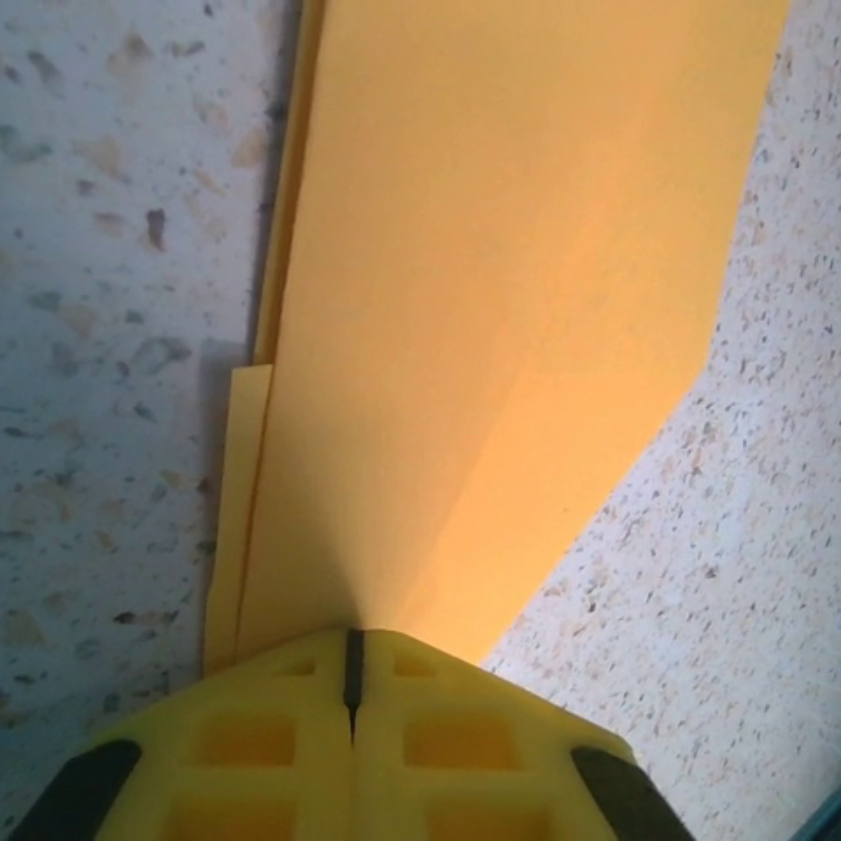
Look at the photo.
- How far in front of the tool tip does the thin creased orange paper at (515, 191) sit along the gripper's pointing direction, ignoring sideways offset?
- It's 1.0 in.
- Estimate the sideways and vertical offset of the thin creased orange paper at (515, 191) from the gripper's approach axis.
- You'd move 0.8 in right and 2.3 in up.
